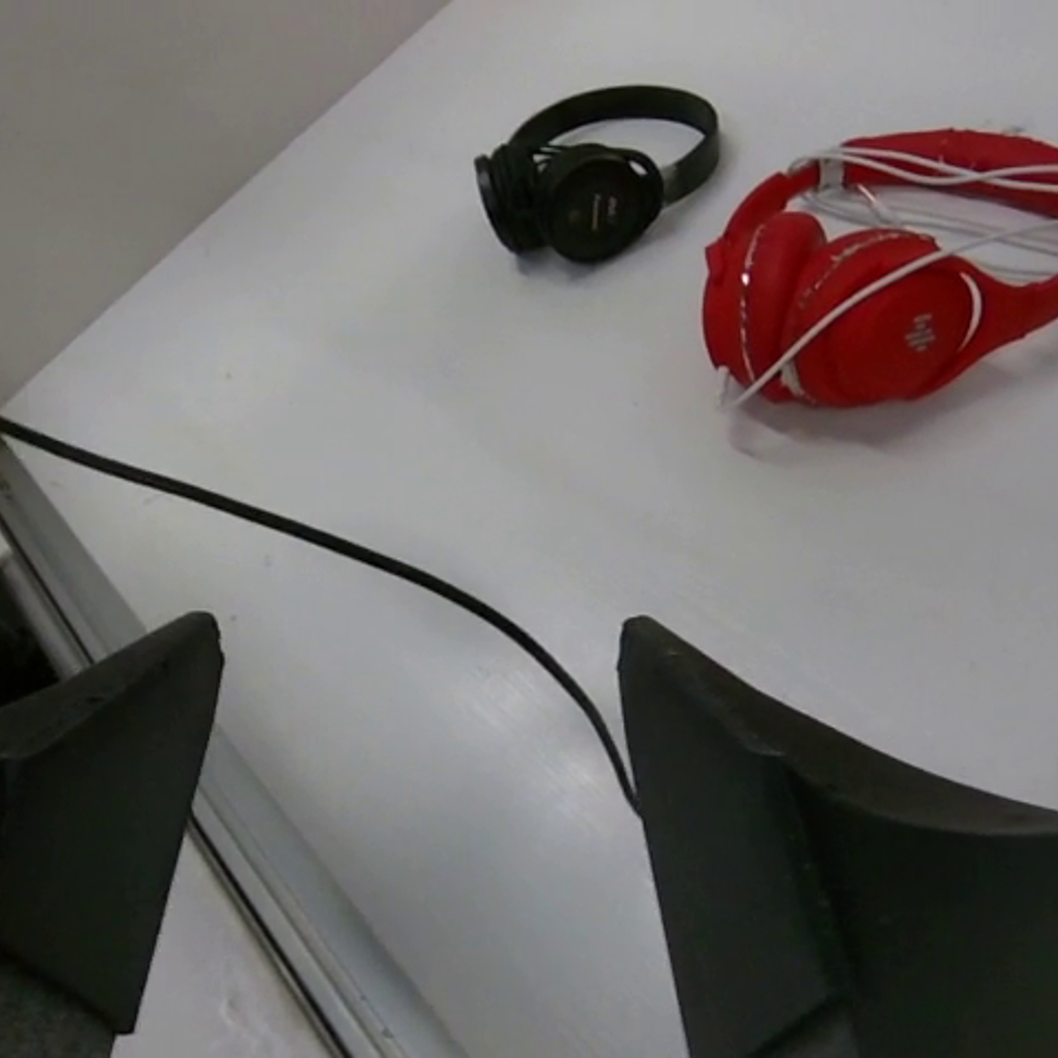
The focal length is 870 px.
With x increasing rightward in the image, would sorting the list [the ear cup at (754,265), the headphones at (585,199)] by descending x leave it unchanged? yes
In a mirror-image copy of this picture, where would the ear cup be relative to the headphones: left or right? left
